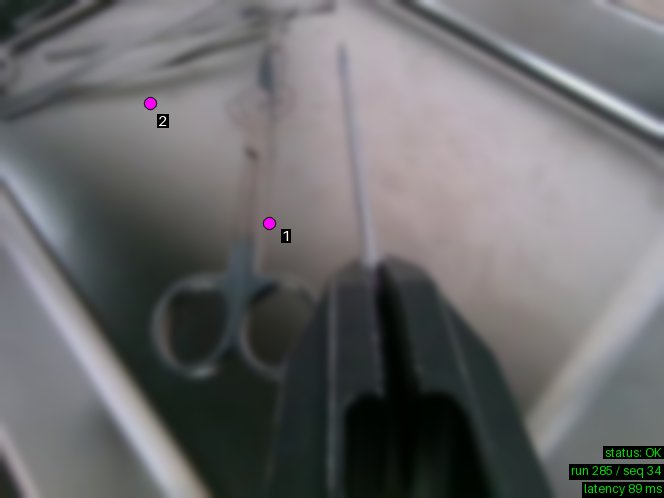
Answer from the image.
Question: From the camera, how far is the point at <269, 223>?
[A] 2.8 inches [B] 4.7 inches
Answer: B

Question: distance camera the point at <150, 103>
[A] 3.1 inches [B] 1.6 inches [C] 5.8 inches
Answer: C

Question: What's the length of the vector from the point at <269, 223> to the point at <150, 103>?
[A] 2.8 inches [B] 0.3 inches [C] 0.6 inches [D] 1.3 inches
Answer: A

